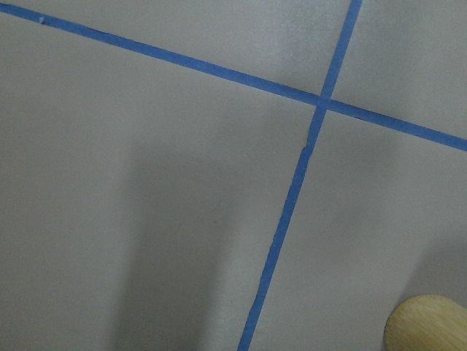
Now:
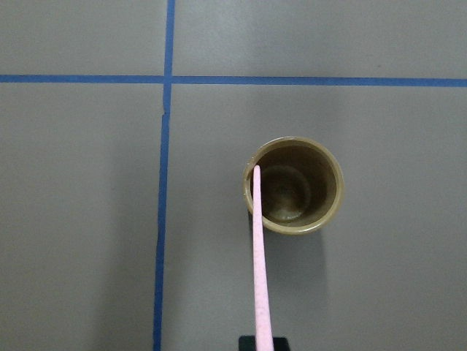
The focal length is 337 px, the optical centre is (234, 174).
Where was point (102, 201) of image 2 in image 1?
[199, 233]
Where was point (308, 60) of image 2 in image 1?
out of view
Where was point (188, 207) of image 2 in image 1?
[303, 274]
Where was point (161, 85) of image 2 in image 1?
[314, 107]
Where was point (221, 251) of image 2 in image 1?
[328, 340]
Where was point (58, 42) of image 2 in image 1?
[194, 9]
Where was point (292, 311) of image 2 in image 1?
out of view
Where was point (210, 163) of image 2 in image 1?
[347, 228]
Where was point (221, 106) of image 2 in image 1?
[383, 158]
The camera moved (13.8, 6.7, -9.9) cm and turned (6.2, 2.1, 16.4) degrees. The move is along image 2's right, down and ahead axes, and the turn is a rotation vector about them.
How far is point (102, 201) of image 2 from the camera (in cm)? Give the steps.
Same point in image 1: (199, 233)
Lens distortion: small
Corrected for the turn = (199, 233) rotated by (-6.2, -2.1, -16.4) degrees = (209, 281)
Parallax in x = 209 − 102 = 107 px
Pixels from centre = 209 − 234 = -25 px
Depth = (focal length × move right − pixels from centre × move ahead) ÷ parallax = (337 × 13.8 − (-25) × (-9.9)) ÷ 107 = (4650.6 − 247.5) ÷ 107 = 4403.1 ÷ 107 = 41.2 cm
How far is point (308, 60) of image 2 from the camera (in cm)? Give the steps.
Same point in image 1: out of view, so can't triangulate
Estimated depth ≈ 42.1 cm
